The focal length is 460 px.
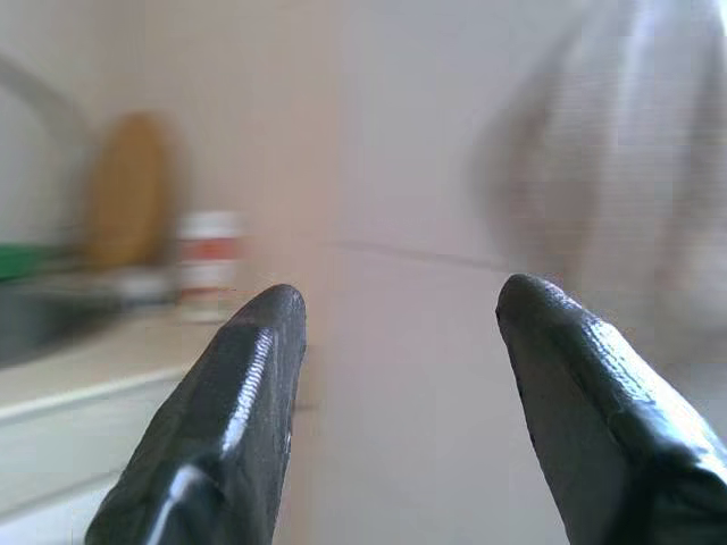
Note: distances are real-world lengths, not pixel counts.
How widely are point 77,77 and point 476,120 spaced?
2.686 ft

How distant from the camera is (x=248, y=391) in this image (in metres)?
0.062

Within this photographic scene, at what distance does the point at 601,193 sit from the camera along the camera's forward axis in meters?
0.299

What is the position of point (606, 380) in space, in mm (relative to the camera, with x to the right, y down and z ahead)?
(32, 15, 62)

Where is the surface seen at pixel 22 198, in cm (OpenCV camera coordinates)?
(-64.0, -13.0, 86.5)

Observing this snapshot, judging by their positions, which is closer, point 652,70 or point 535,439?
point 535,439

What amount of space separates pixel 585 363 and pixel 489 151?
0.292 meters

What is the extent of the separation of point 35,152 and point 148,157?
11.62 inches

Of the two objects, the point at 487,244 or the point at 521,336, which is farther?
the point at 487,244

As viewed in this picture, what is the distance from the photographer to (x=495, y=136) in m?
0.329

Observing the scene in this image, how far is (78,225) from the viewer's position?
0.813m

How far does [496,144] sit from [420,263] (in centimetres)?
10.3

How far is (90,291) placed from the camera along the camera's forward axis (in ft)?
2.528

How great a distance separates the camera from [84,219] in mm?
805

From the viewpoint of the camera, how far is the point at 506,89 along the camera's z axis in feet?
1.052

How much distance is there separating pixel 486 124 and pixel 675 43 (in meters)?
0.119

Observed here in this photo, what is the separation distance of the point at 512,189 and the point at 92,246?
735 millimetres

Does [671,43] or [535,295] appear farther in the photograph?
[671,43]

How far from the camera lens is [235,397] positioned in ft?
0.198

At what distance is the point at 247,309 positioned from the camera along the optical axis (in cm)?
8.2

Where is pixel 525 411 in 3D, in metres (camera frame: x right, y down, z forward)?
(0.031, 0.028, 0.088)
